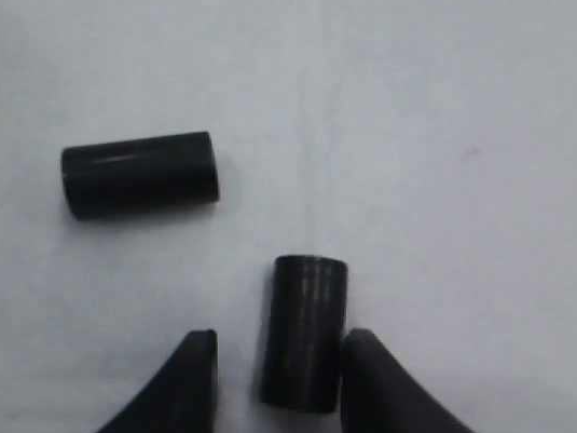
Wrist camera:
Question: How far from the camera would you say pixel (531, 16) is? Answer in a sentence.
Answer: The picture puts pixel (531, 16) at a depth of 16.1 centimetres.

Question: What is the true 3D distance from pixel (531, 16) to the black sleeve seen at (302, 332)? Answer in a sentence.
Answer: In the real scene, pixel (531, 16) and the black sleeve seen at (302, 332) are separated by 11.8 centimetres, point to point.

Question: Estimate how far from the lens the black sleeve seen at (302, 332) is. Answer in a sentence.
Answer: The estimated depth of the black sleeve seen at (302, 332) from the camera is 12.0 centimetres.

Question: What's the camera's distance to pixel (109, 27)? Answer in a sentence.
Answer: The camera sees pixel (109, 27) at a depth of 14.1 centimetres.

